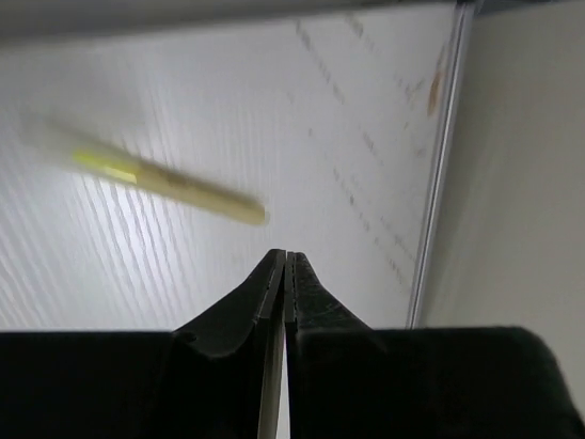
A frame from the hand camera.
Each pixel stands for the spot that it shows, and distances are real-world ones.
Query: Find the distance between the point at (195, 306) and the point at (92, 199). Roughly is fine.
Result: 4 inches
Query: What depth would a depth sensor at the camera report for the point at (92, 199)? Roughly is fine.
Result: 7 inches
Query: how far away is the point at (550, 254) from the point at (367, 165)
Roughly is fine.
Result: 7 inches
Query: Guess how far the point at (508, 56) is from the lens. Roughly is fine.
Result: 12 inches
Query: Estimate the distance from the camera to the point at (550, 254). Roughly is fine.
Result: 13 inches
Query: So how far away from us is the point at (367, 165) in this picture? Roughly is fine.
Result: 11 inches
